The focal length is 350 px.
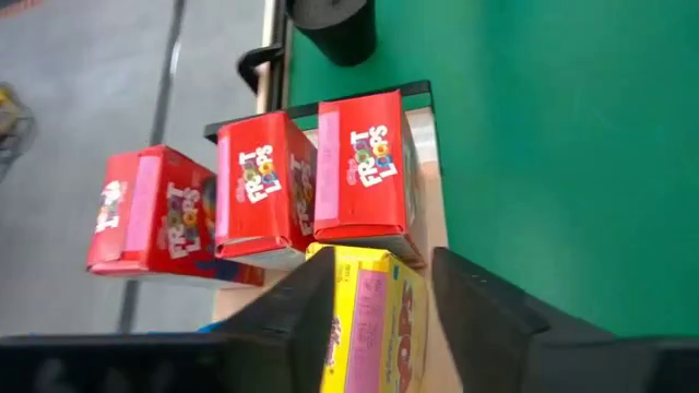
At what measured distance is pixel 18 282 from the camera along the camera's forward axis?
67.47 inches

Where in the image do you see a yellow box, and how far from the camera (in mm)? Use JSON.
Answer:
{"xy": [371, 326], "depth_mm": 137}

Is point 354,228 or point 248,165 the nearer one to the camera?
point 354,228

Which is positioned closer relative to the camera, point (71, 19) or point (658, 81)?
point (658, 81)

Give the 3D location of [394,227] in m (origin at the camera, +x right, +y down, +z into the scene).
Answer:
(0.018, 0.012, 0.152)

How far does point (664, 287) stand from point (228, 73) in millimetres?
1814

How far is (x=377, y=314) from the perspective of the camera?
0.139m

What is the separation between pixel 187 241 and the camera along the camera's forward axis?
21.2 centimetres

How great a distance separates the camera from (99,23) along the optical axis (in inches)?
85.80

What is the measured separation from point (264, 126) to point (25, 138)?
2.652m

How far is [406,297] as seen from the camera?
18.0cm

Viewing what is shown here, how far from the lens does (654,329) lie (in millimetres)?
325

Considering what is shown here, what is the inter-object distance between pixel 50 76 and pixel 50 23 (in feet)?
1.550

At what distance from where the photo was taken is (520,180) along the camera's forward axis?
1.314 feet

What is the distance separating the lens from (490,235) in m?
0.392

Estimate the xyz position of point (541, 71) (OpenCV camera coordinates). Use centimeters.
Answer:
(23.3, -15.9, 43.4)

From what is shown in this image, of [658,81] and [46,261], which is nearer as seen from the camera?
[658,81]

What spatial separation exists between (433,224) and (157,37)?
2.272 metres
